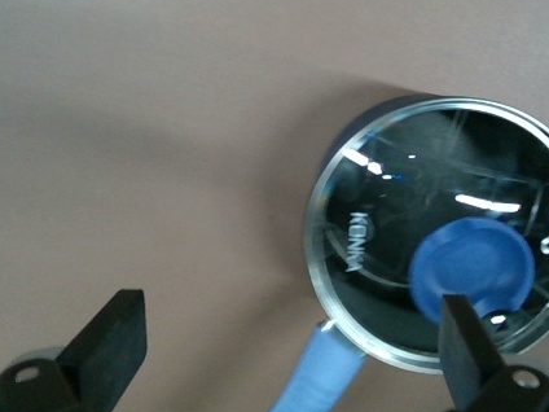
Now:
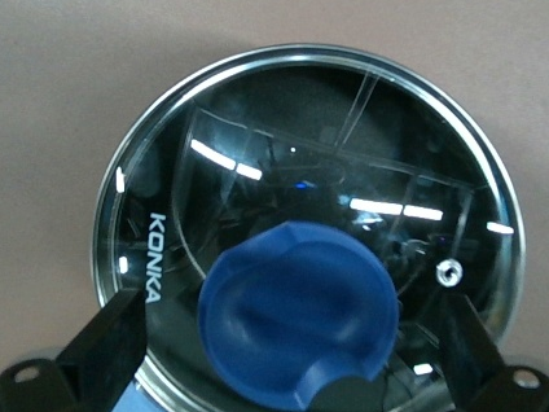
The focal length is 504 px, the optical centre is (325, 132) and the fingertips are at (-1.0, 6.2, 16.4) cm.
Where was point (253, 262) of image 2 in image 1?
[444, 242]
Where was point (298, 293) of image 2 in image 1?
[470, 259]
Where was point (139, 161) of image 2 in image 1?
[336, 178]
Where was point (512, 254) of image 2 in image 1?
out of view
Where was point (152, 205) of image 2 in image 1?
[351, 207]
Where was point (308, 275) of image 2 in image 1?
[477, 249]
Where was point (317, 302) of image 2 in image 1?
[482, 264]
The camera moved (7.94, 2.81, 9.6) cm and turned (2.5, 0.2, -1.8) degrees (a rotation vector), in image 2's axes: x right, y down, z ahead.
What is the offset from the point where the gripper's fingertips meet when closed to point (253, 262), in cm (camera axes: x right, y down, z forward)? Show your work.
In image 1: (444, 242)
Lens distortion: small
Corrected for the turn = (444, 242) rotated by (-2.5, -0.2, 1.8) degrees = (440, 269)
Parallax in x = 440 - 253 = 187 px
Pixels from centre = 440 - 325 = 115 px
Depth = (focal length × move right - pixels from centre × move ahead) / parallax = (504 × 7.94 - 115 × 9.6) / 187 = (4001.76 - 1104) / 187 = 2897.76 / 187 = 15.5 cm
Right of the camera = (x - centre x) × depth / focal length = (253 - 325) × 15.5 / 504 = -2.2 cm
Down from the camera = (y - centre y) × depth / focal length = (262 - 132) × 15.5 / 504 = 4.0 cm
Offset = (right, down, depth) - fingertips = (-2.2, 4.0, 15.5) - (-1.0, 6.2, 16.4) = (-1.2, -2.2, -0.9) cm
Would closing now pinch that exact spot? no
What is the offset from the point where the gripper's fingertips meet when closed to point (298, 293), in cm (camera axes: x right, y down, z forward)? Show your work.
In image 1: (470, 259)
Lens distortion: small
Corrected for the turn = (470, 259) rotated by (-2.5, -0.2, 1.8) degrees = (465, 287)
Parallax in x = 465 - 298 = 167 px
Pixels from centre = 465 - 325 = 140 px
Depth = (focal length × move right - pixels from centre × move ahead) / parallax = (504 × 7.94 - 140 × 9.6) / 167 = (4001.76 - 1344) / 167 = 2657.76 / 167 = 15.9 cm
Right of the camera = (x - centre x) × depth / focal length = (298 - 325) × 15.9 / 504 = -0.9 cm
Down from the camera = (y - centre y) × depth / focal length = (293 - 132) × 15.9 / 504 = 5.1 cm
Offset = (right, down, depth) - fingertips = (-0.9, 5.1, 15.9) - (-1.0, 6.2, 16.4) = (0.1, -1.1, -0.5) cm
Would closing now pinch that exact spot? maybe
